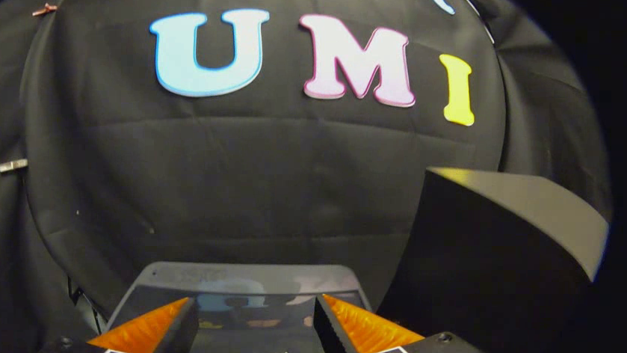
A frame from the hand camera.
What is the direct line distance between pixel (436,219) and the black cloth wall @ (252,169) in millimetres? A rough figure will do.
Roughly 480 mm.
Say the depth of the black cloth wall @ (252,169). (Unit: millimetres) A rough figure will do.
631 mm from the camera.
Now determine: pixel (436,219) or pixel (187,145), which is farther from the camera?
Probably pixel (187,145).
I wonder if pixel (337,312) is further away from the camera than pixel (96,112).
no
How far does the camera sit from pixel (137,263) in millimetres? A rough figure will do.
598 mm or so.
distance pixel (187,145) and pixel (312,131)
(Unit: millimetres) A rough figure will do.
It's about 331 mm.
1000 mm: is pixel (125,237) farther than that from the camera?
no
